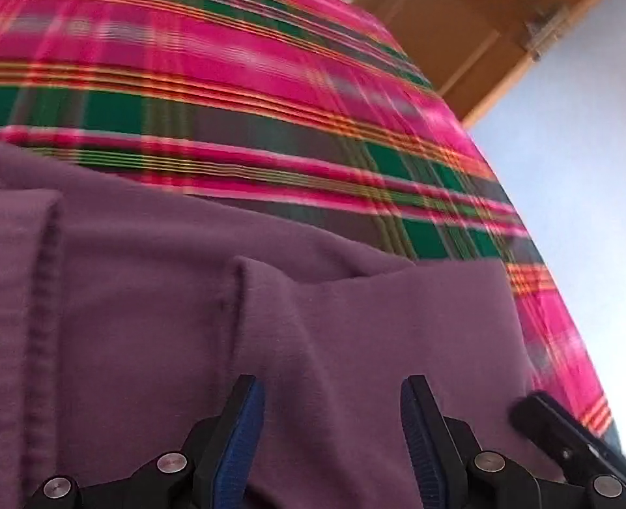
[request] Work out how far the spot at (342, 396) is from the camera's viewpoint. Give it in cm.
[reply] 14.0
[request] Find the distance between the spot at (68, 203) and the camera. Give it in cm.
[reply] 12.8
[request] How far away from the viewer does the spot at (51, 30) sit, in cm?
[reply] 20.3
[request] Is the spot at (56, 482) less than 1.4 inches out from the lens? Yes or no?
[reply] No
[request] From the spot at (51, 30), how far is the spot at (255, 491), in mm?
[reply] 298
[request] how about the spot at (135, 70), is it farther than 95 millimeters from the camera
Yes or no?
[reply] Yes
